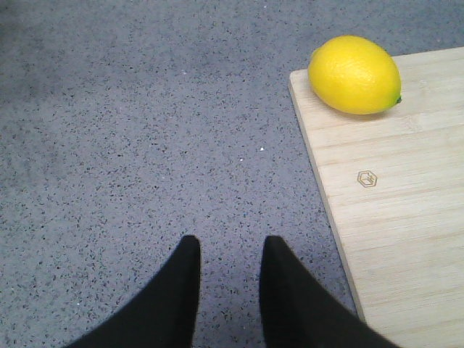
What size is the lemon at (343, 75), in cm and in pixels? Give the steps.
Physical size ≈ 7.8 cm
Opposite edges: (308, 75), (399, 75)
Apparent size = 399 − 308 = 91 px
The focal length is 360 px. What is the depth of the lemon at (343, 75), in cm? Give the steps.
Distance from the camera = focal length × physical size ÷ apparent size = 360 × 7.8 ÷ 91 = 30.9 cm
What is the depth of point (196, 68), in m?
0.418
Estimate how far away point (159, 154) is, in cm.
36.3
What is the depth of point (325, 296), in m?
0.080
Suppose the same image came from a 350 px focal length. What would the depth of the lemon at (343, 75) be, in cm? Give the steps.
Distance from the camera = focal length × physical size ÷ apparent size = 350 × 7.8 ÷ 91 = 30.0 cm
